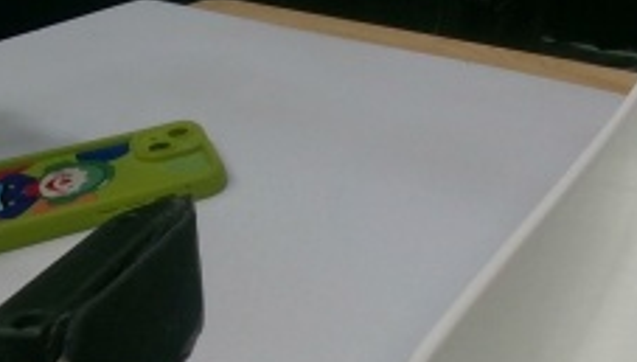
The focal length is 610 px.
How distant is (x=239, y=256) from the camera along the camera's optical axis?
28.9 cm

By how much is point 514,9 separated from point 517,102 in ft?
5.531

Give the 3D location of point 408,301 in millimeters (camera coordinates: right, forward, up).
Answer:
(38, 252, -51)

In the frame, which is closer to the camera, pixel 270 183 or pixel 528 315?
pixel 528 315

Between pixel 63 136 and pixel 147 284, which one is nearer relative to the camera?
pixel 147 284

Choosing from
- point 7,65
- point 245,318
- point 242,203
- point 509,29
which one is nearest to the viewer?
point 245,318

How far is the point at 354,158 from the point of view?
14.12 inches

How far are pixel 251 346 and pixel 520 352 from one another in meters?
0.121

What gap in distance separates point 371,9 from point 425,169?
136.8 cm

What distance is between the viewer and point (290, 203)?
0.324 m

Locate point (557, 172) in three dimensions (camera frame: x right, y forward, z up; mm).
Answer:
(133, 326, 5)

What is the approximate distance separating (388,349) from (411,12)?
4.850ft

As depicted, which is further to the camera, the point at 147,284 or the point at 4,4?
the point at 4,4

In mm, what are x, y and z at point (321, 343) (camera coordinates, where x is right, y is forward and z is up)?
(2, 238, -63)

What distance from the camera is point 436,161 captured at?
34.8cm

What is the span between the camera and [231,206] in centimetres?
32.8

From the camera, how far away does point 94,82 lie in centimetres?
49.5

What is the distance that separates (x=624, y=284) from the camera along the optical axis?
239mm

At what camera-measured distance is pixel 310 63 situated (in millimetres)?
499

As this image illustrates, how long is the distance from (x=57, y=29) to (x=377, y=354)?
52.3cm

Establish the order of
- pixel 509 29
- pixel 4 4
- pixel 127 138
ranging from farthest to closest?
pixel 509 29 → pixel 4 4 → pixel 127 138

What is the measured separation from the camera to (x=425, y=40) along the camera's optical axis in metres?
0.578

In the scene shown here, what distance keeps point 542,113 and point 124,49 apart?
364 mm
